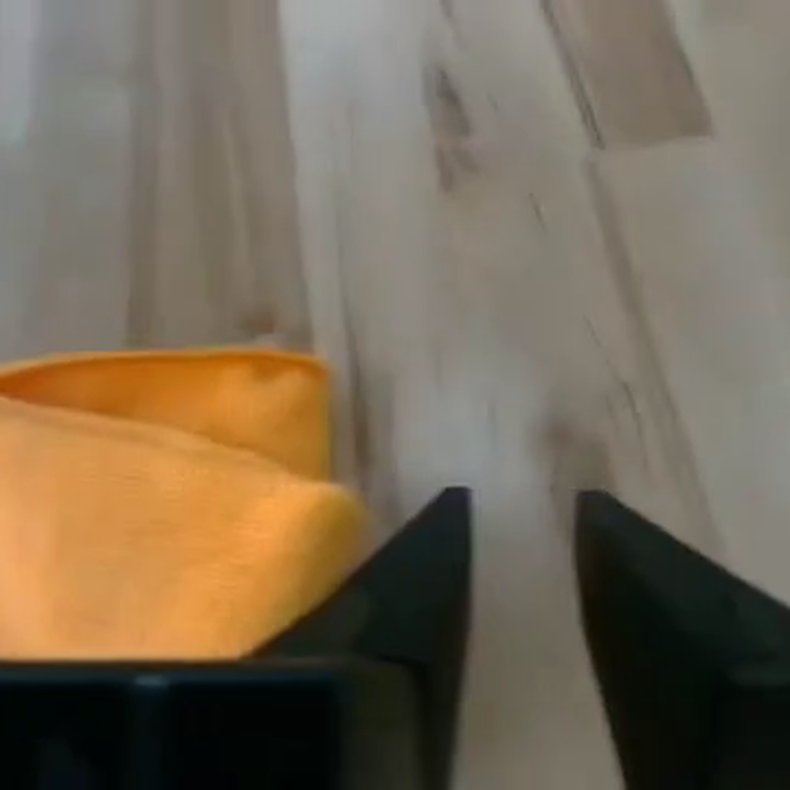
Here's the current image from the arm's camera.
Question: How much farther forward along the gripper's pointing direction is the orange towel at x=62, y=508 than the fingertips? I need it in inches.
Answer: 1.5 inches

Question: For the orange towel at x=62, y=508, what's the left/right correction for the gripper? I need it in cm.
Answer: Left by 9.8 centimetres

